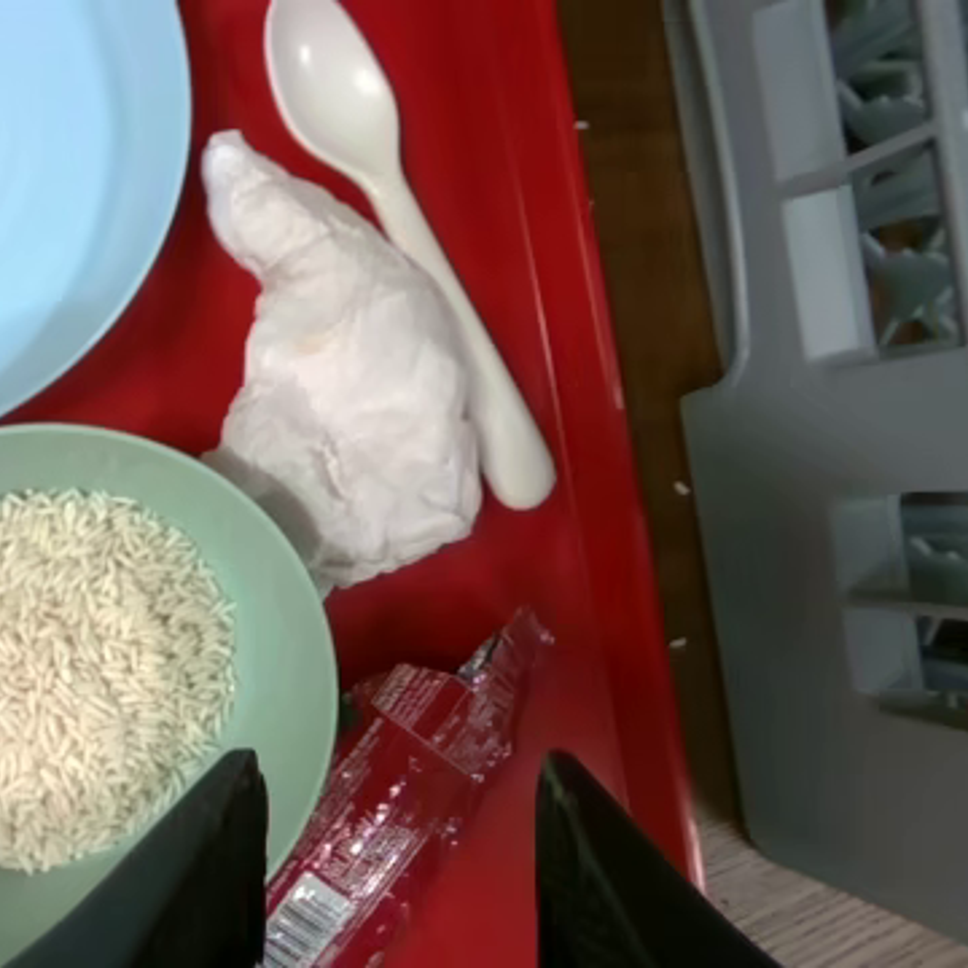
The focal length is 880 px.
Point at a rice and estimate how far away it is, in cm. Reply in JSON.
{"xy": [33, 668], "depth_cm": 20.5}
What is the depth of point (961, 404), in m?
0.206
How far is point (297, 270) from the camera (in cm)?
22.0
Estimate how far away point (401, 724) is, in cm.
23.0
